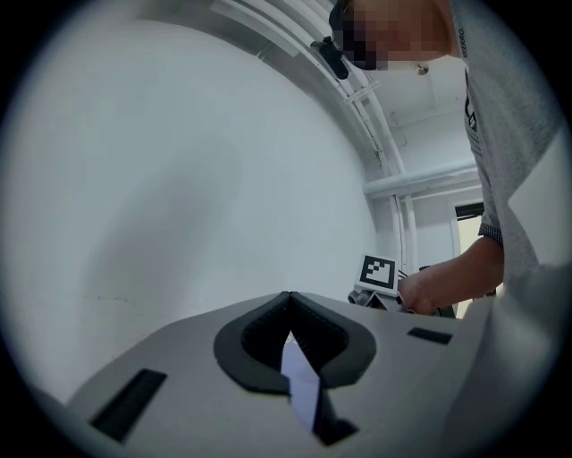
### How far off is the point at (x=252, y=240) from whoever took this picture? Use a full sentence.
Judging by eye, the point at (x=252, y=240) is 473 mm from the camera.

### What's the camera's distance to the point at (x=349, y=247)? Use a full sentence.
The distance from the camera to the point at (x=349, y=247) is 1020 mm.

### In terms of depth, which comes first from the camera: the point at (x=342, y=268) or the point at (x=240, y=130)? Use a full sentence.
Between the point at (x=342, y=268) and the point at (x=240, y=130), the lens is nearest to the point at (x=240, y=130).

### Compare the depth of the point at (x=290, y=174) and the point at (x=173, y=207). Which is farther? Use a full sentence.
Between the point at (x=290, y=174) and the point at (x=173, y=207), the one lying at greater depth is the point at (x=290, y=174).

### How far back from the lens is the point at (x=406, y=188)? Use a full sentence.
The image puts the point at (x=406, y=188) at a depth of 1258 mm.

